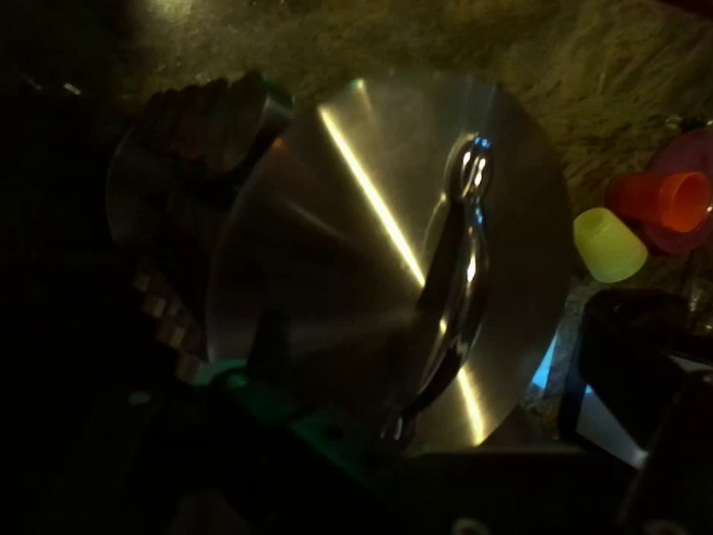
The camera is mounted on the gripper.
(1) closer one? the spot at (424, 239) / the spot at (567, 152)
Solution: The spot at (424, 239).
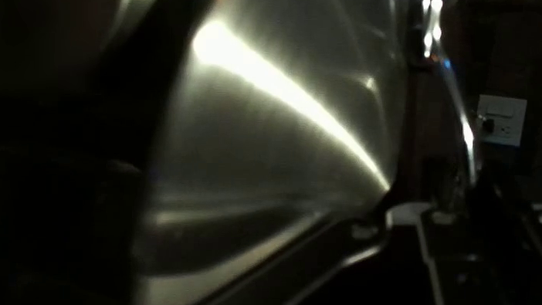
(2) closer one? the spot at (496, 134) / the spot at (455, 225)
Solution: The spot at (455, 225).
